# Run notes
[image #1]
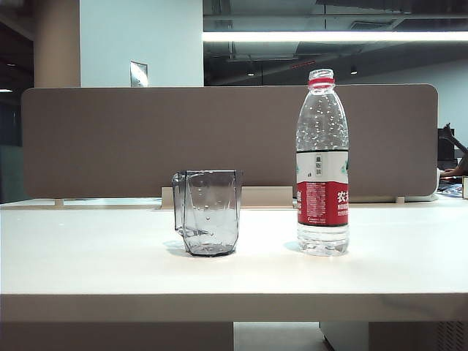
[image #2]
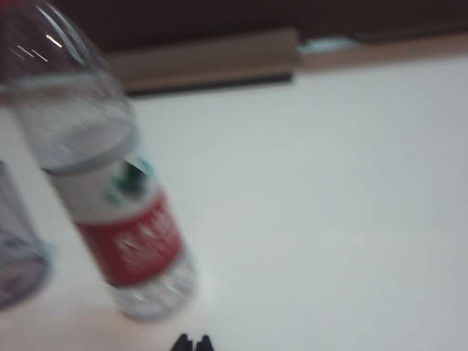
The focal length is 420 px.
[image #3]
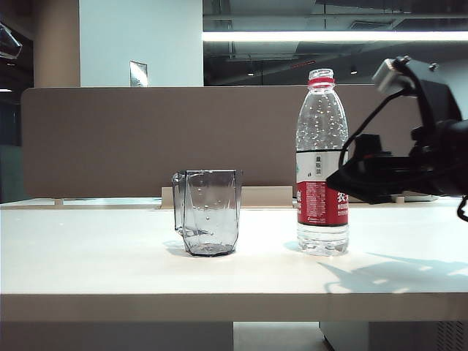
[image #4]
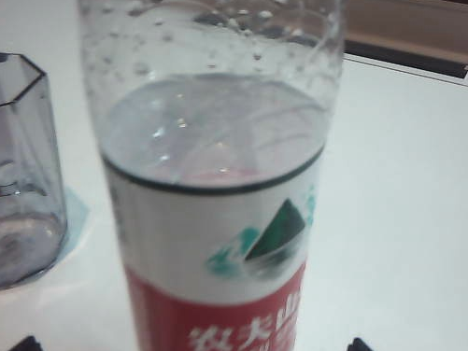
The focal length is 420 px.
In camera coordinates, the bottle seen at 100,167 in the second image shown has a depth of 24.3 centimetres.
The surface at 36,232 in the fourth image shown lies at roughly 23.1 centimetres from the camera.
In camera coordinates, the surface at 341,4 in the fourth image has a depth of 57.3 centimetres.
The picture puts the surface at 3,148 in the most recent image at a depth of 19.5 centimetres.
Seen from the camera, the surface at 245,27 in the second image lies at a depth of 73.6 centimetres.
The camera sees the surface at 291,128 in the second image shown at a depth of 52.1 centimetres.
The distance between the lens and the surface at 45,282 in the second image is 37.1 centimetres.
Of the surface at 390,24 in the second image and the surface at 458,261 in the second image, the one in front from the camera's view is the surface at 458,261 in the second image.
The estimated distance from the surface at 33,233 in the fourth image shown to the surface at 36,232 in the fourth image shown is 0.2 centimetres.
